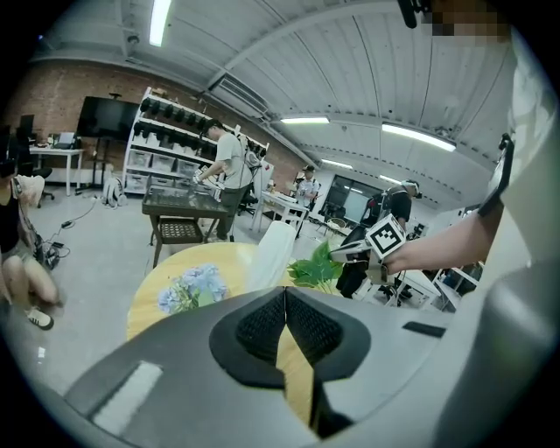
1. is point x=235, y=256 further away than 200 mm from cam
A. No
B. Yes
B
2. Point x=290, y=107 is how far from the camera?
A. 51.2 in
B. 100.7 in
B
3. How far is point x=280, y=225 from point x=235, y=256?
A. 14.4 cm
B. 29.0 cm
B
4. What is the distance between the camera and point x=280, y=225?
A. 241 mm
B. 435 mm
A
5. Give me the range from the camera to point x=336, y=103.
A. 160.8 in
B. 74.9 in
B
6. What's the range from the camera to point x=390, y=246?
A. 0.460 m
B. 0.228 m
B
